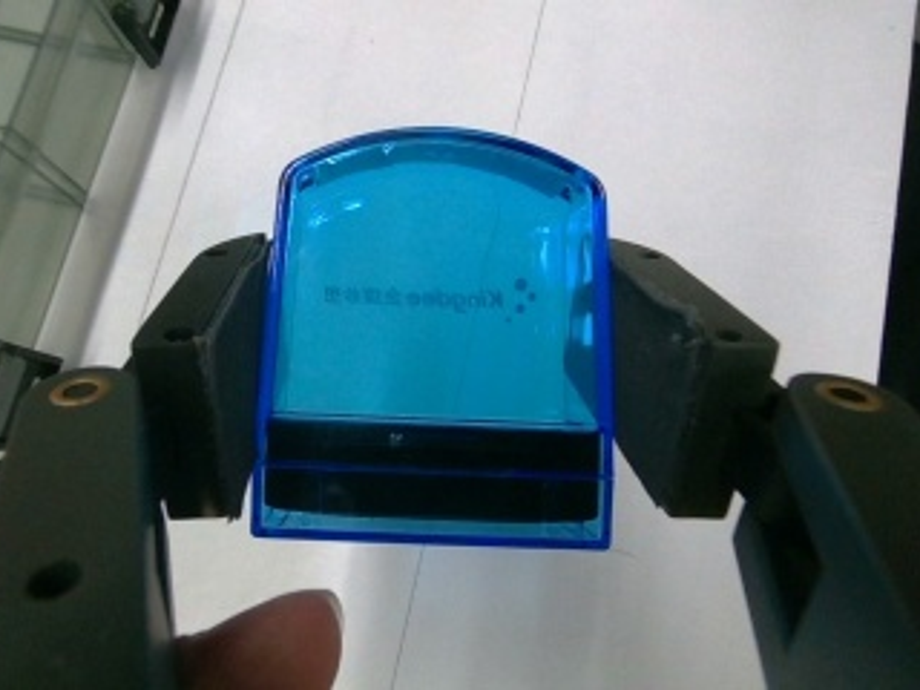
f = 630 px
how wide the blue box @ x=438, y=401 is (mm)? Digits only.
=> 51
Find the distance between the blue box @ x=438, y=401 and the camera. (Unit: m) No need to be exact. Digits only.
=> 0.09
